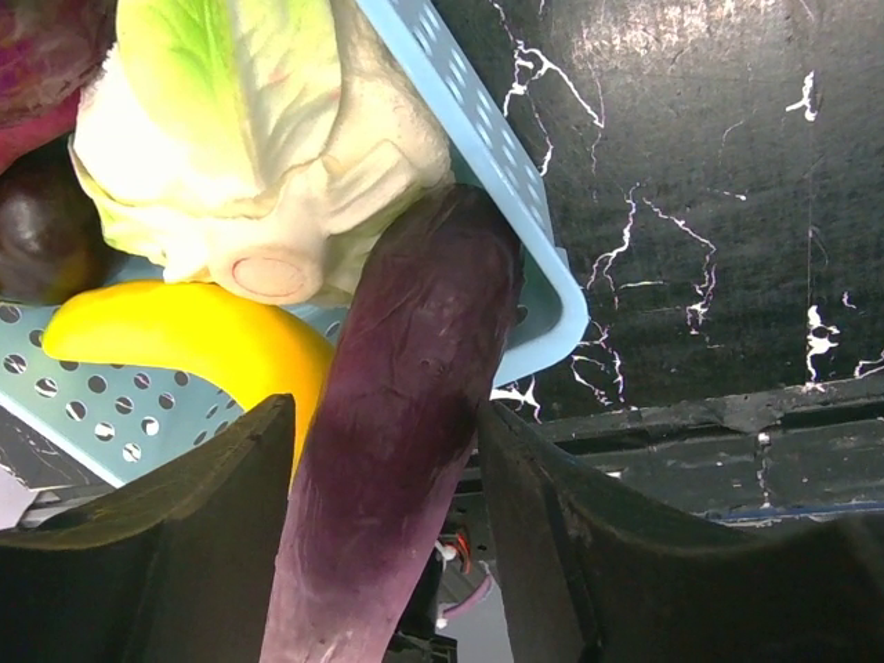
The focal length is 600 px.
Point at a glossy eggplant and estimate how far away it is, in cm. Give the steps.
Position in the image: (413, 359)
Edges: (319, 408), (467, 457)
Size in pixels = √((467 - 319)² + (457 - 408)²) = 156 px
Actual size ≈ 3.7 cm
Distance from the camera = focal length · actual size / size in pixels = 600 · 3.7 / 156 = 14.2 cm
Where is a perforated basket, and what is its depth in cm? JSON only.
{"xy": [481, 137], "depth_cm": 13.8}
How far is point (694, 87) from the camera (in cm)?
19.4
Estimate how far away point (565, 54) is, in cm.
19.5
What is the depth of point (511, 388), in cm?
29.4
